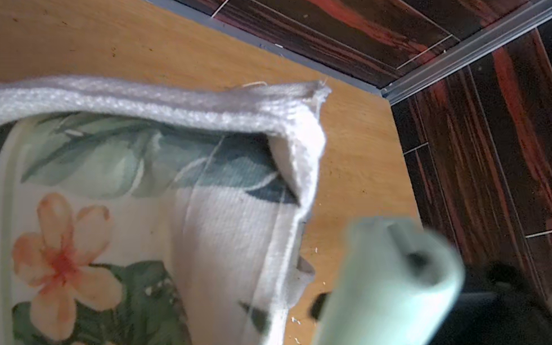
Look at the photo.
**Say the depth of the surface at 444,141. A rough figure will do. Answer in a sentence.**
Looking through the camera, the surface at 444,141 is about 91 cm away.

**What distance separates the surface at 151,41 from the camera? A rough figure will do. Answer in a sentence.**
Looking through the camera, the surface at 151,41 is about 47 cm away.

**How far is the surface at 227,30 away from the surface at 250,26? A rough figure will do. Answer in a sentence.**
A string stretched from the surface at 227,30 to the surface at 250,26 would measure 5 cm.

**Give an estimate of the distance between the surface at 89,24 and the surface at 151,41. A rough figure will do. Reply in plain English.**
Straight-line distance, the surface at 89,24 to the surface at 151,41: 8 cm.

